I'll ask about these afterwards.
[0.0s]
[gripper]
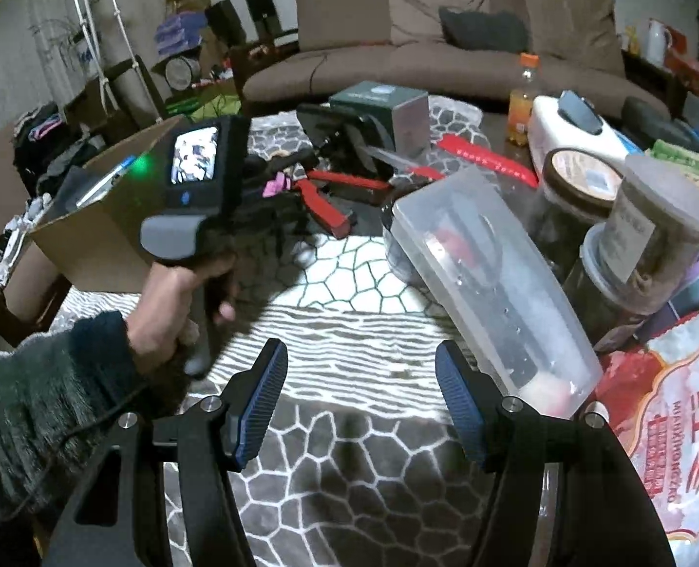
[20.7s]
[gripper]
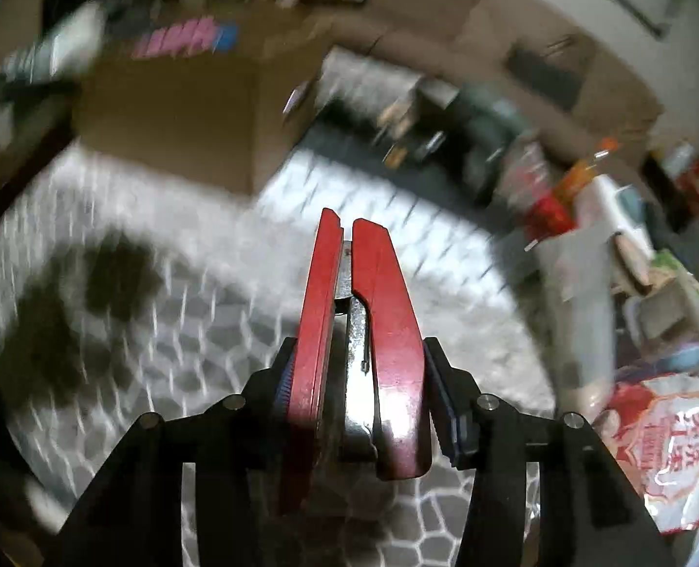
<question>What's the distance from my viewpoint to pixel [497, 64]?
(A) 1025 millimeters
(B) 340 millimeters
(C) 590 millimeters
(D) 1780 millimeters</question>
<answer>(A) 1025 millimeters</answer>
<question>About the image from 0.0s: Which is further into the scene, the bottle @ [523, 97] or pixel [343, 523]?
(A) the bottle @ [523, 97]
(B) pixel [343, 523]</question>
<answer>(A) the bottle @ [523, 97]</answer>
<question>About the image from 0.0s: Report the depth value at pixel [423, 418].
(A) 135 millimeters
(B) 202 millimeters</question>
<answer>(B) 202 millimeters</answer>
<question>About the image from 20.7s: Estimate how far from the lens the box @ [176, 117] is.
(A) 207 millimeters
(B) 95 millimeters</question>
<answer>(A) 207 millimeters</answer>
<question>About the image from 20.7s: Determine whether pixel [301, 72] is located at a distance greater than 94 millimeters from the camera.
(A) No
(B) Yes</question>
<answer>(B) Yes</answer>
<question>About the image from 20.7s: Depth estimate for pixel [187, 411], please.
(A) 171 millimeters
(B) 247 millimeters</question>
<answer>(A) 171 millimeters</answer>
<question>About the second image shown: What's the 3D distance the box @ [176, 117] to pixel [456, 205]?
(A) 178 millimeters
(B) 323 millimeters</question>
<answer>(B) 323 millimeters</answer>
